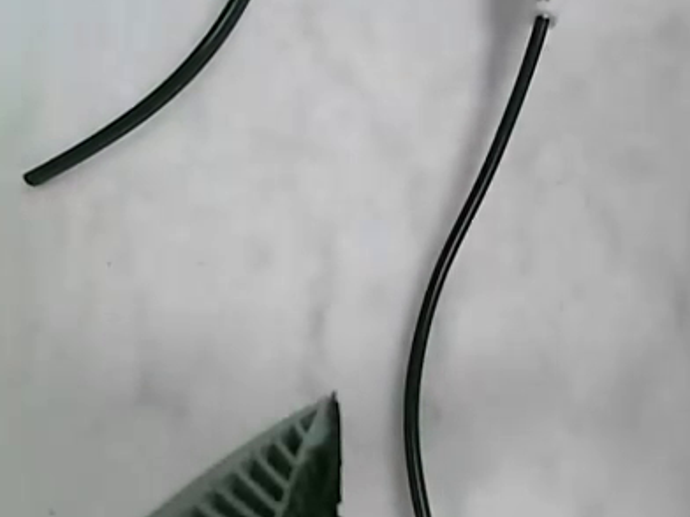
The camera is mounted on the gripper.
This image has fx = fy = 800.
the spot at pixel column 155, row 231 z-depth (cm): 18
the spot at pixel column 403, row 178 z-depth (cm): 18
the spot at pixel column 595, row 419 z-depth (cm): 16
the spot at pixel column 375, row 248 z-depth (cm): 18
